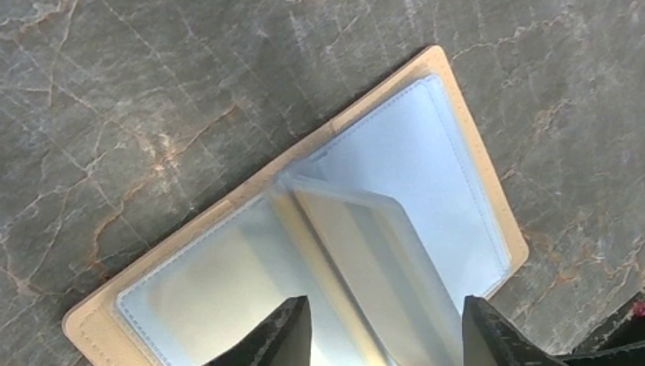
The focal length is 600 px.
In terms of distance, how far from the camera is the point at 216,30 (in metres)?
0.188

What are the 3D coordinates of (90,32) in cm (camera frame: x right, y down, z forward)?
(-6.1, -4.0, 17.1)

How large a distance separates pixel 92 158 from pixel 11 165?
0.76 inches

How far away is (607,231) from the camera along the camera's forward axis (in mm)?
296

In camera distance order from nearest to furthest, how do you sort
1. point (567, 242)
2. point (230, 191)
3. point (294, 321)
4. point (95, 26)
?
point (294, 321), point (95, 26), point (230, 191), point (567, 242)

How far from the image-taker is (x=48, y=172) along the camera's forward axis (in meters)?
0.168

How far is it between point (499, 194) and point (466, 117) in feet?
0.125

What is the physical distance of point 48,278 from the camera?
0.556ft

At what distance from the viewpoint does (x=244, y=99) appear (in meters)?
0.194

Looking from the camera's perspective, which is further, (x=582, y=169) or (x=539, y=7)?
(x=582, y=169)

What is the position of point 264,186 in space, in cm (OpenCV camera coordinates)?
(-1.8, 0.1, 19.6)

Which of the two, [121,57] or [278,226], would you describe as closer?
[121,57]

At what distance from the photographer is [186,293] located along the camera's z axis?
0.186 m

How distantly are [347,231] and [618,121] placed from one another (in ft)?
0.602

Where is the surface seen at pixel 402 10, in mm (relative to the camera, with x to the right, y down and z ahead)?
(30, -63, 221)

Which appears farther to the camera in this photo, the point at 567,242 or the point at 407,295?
the point at 567,242

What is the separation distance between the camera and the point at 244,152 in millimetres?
195

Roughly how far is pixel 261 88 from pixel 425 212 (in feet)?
0.244

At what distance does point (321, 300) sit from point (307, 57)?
8.3cm

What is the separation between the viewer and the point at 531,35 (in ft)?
0.840

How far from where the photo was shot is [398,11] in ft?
0.724

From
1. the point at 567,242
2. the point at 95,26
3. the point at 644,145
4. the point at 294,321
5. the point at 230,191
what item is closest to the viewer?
the point at 294,321

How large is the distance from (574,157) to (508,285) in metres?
0.072
